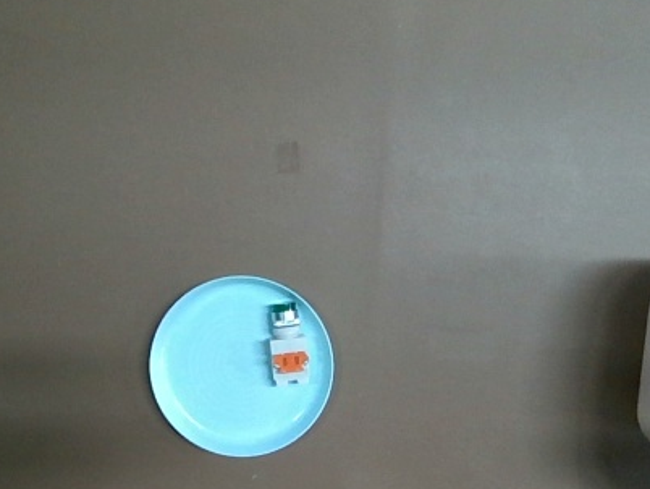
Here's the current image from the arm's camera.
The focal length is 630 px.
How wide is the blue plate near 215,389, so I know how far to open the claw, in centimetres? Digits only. 18.6
